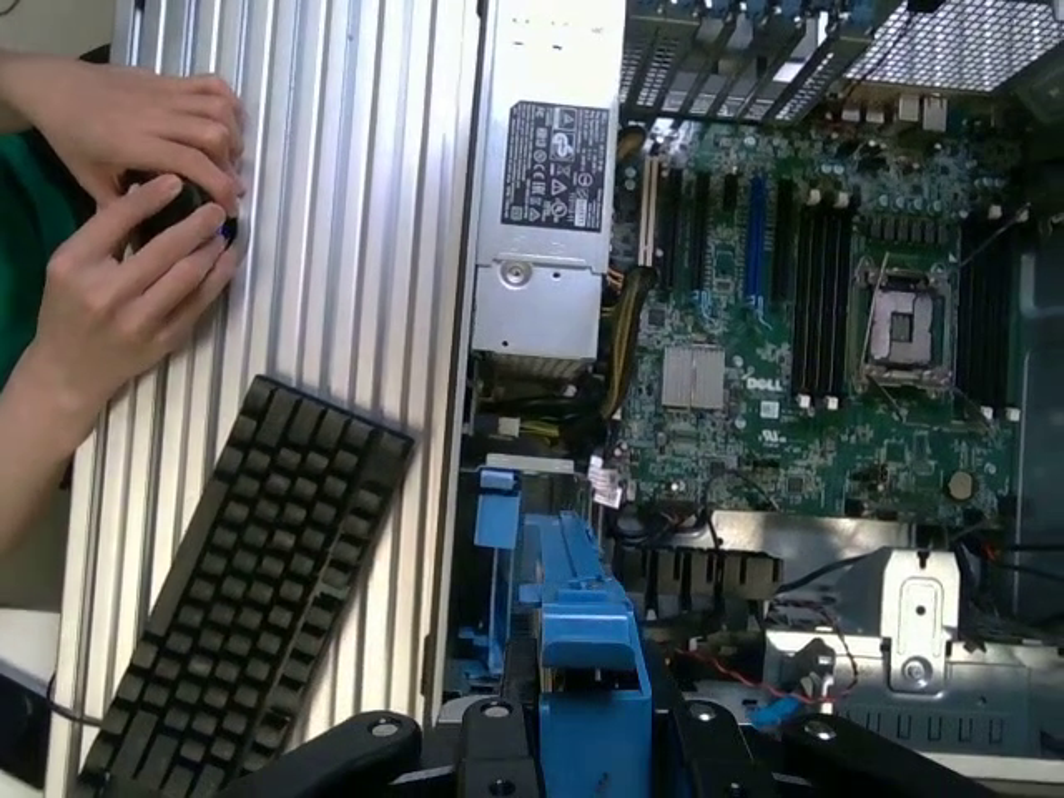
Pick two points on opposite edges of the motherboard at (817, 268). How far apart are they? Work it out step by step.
Actual size ≈ 28.7 cm
Edges: (811, 514), (821, 129)
Size in pixels = √((821 − 811)² + (514 − 129)²) = 385 px
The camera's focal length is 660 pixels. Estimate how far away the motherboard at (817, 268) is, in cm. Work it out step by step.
Depth = focal length × actual size ÷ size in pixels = 660 × 28.7 ÷ 385 = 49.2 cm
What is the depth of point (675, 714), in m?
0.111
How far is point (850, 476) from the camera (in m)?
0.478
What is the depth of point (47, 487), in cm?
48.2
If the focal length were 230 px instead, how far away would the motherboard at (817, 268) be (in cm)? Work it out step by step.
Depth = focal length × actual size ÷ size in pixels = 230 × 28.7 ÷ 385 = 17.1 cm
